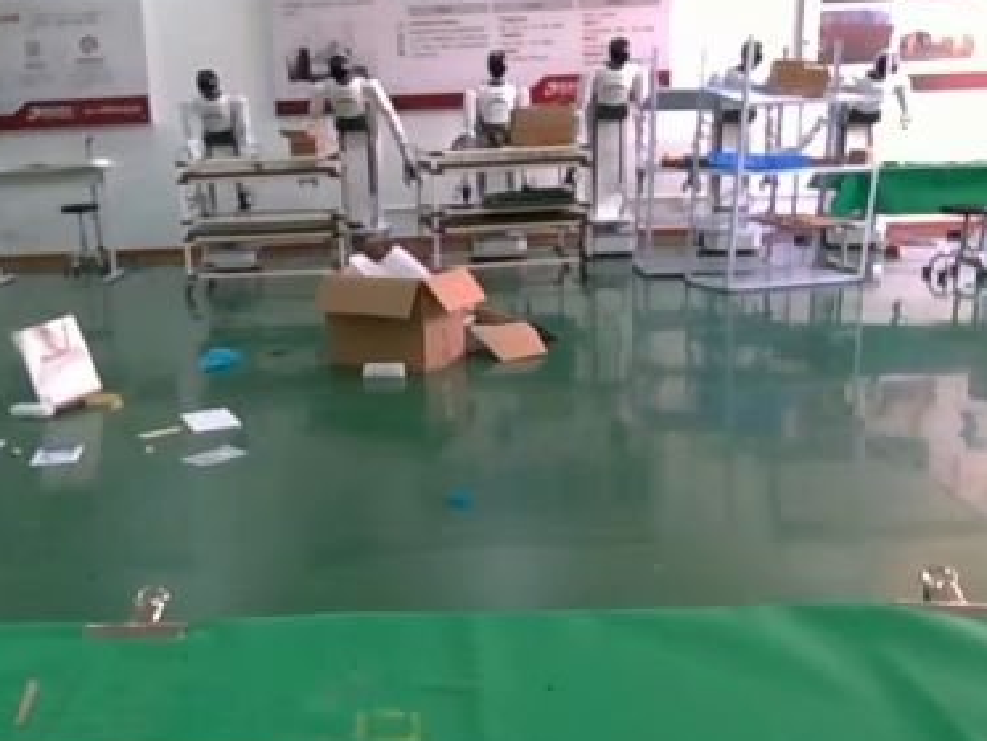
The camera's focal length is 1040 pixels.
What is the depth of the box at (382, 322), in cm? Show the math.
Physical size ~ 56.5 cm
Edges: (330, 324), (464, 320)
Size in the image = sqrt((464 - 330)**2 + (324 - 320)**2) = 134 px
Distance = focal length * physical size / size in the image = 1040 * 56.5 / 134 = 438.5 cm
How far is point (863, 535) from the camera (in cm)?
294.5
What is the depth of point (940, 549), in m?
2.87
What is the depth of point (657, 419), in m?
3.96
